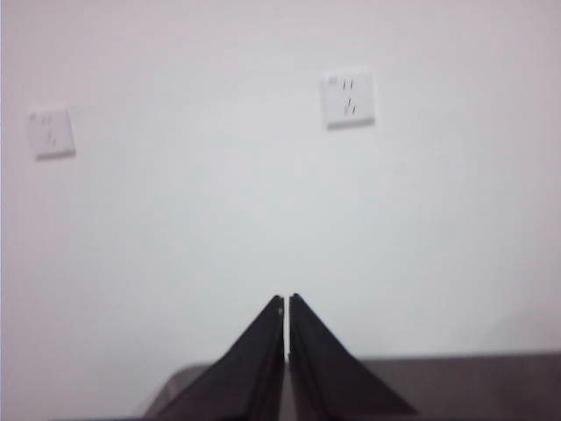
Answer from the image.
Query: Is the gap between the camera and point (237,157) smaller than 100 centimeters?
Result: Yep
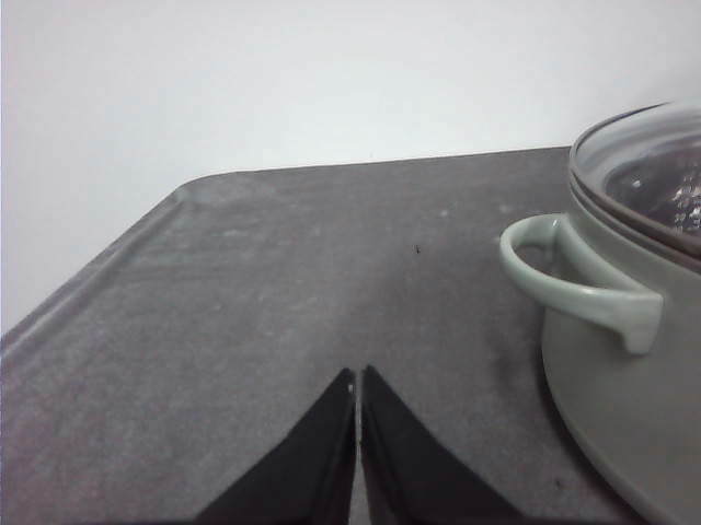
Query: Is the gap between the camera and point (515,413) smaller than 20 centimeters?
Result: Nope
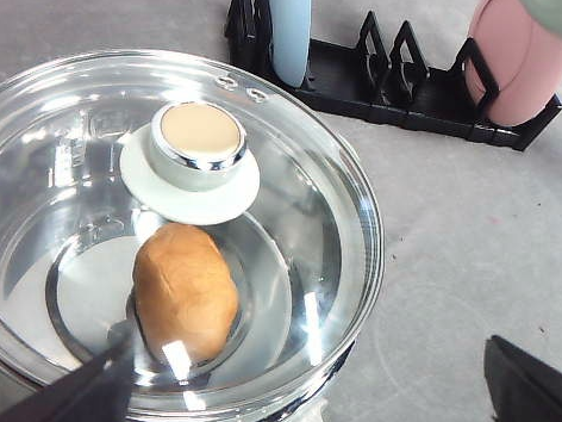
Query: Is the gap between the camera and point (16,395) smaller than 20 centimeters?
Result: Nope
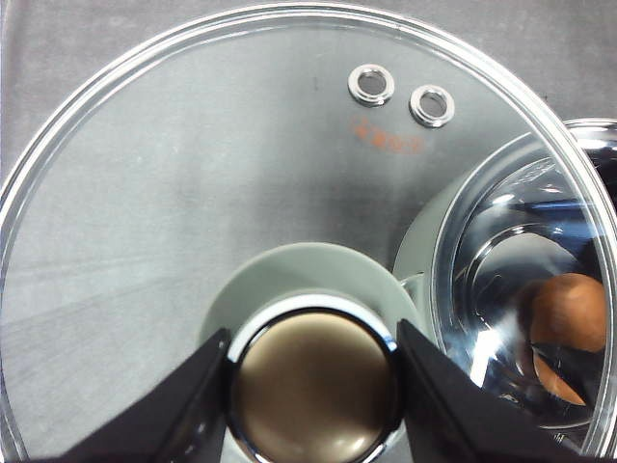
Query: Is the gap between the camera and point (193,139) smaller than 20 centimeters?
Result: Nope
